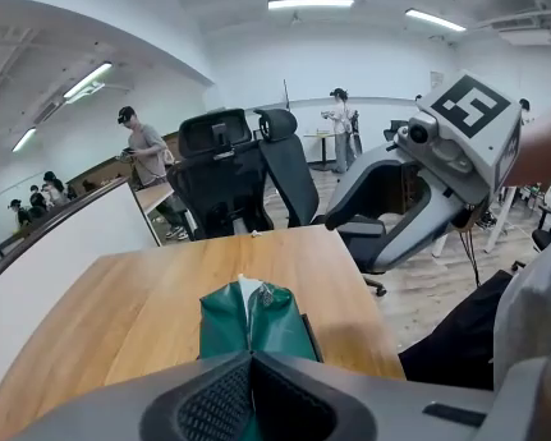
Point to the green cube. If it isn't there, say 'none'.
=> none
